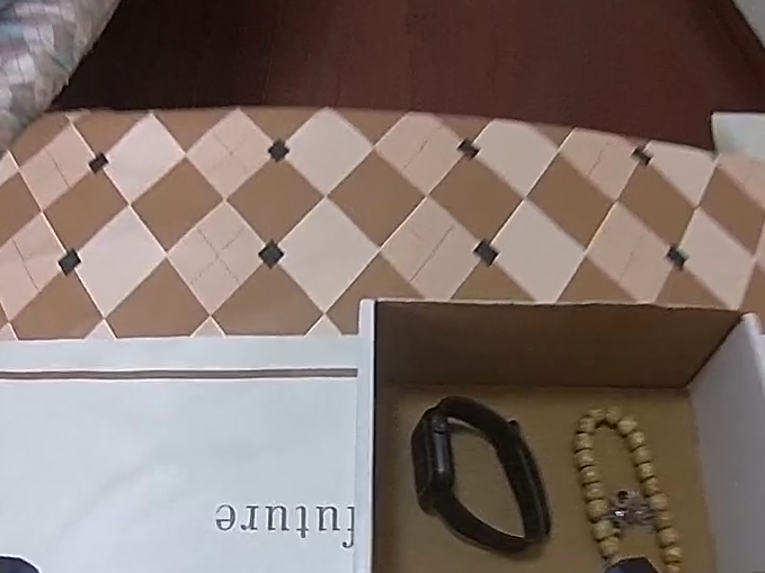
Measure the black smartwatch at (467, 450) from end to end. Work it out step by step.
Real size ≈ 7.2 cm
Opposite edges: (452, 397), (496, 550)
Size in pixels = sqrt((496 - 452)^2 + (550 - 397)^2) = 159 px
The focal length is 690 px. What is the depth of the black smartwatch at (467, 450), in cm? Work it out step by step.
Distance = focal length * real size / size in pixels = 690 * 7.2 / 159 = 31.2 cm
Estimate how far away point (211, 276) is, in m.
0.38
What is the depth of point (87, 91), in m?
1.16
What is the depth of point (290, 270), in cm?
37.7
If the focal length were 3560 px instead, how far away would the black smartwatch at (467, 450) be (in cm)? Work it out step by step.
Distance = focal length * real size / size in pixels = 3560 * 7.2 / 159 = 161.2 cm
